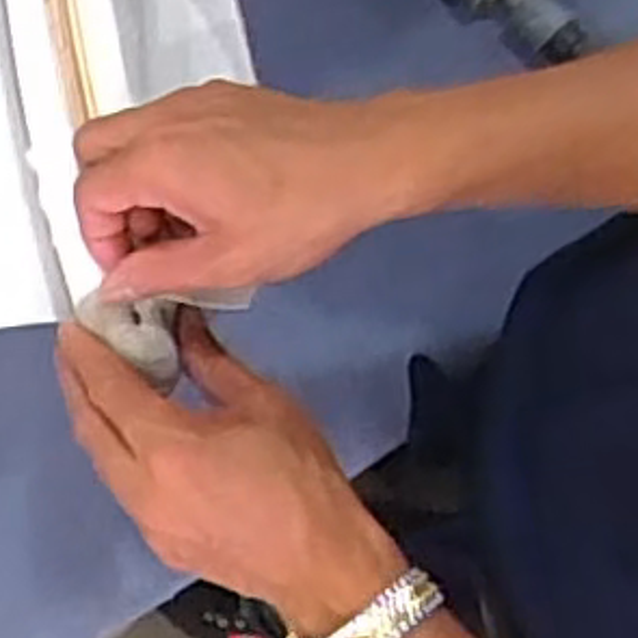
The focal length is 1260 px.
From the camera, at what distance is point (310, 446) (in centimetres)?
51.4

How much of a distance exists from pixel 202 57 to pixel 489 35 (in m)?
0.243

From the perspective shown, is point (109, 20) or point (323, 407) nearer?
point (109, 20)

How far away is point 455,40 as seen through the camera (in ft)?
2.456

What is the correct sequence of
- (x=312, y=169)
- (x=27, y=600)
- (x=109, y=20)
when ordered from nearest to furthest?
(x=312, y=169) → (x=109, y=20) → (x=27, y=600)

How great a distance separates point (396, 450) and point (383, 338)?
0.067 m

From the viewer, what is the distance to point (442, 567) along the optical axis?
63.8cm

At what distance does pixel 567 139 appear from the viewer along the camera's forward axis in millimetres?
470

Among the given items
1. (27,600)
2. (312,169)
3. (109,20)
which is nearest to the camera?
(312,169)

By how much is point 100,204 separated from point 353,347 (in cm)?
27.4

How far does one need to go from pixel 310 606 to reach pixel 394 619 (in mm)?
32

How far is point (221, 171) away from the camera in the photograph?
1.527 feet

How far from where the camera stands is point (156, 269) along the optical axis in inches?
19.68

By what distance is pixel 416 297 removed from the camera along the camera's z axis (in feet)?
2.411

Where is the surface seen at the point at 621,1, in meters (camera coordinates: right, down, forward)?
(0.179, -0.189, 0.757)

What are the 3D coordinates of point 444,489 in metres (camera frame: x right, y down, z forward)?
(0.060, 0.083, 0.644)

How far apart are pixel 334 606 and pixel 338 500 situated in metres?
0.040

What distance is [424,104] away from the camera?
0.478 m

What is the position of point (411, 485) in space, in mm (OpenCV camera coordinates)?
(48, 88, 697)

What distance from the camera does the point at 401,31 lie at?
755mm

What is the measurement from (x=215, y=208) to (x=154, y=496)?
0.117 m

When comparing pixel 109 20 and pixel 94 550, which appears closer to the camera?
pixel 109 20
